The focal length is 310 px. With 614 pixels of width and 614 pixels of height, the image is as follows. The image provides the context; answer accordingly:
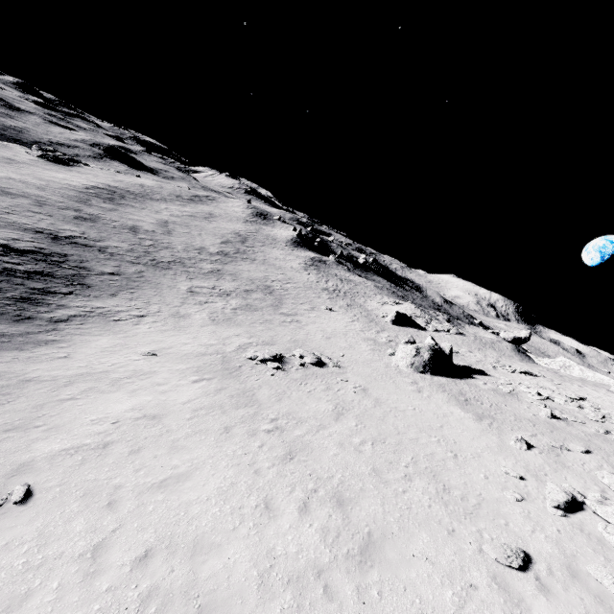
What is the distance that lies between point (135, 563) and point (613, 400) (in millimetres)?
33412

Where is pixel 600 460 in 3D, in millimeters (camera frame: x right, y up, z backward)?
(13030, -6846, -13648)

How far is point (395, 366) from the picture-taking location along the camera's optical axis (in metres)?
25.0

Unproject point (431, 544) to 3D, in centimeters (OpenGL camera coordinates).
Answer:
(340, -650, -840)

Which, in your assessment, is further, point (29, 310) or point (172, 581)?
point (29, 310)

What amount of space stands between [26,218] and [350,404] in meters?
43.8

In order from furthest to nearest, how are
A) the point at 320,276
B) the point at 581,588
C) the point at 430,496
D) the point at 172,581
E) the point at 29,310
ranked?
1. the point at 320,276
2. the point at 29,310
3. the point at 430,496
4. the point at 581,588
5. the point at 172,581

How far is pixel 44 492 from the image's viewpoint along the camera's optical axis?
8484mm

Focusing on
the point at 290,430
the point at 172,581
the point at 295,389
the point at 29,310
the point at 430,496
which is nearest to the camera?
the point at 172,581

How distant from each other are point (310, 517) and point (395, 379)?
1451cm

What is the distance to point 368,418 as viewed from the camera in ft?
49.9

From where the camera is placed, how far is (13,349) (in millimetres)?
15734

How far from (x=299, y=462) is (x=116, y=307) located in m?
22.3

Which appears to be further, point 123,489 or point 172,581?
point 123,489

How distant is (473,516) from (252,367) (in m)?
13.8

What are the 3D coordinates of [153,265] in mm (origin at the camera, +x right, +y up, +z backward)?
(-20280, 5531, -40688)

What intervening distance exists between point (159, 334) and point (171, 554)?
59.5 feet

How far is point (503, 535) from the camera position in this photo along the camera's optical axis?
9000 mm

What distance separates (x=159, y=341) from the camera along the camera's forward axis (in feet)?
71.7

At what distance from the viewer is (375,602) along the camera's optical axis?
6.76 meters

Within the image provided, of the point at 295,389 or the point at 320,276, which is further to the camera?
the point at 320,276

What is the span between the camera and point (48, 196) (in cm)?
5112

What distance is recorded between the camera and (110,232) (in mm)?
46531
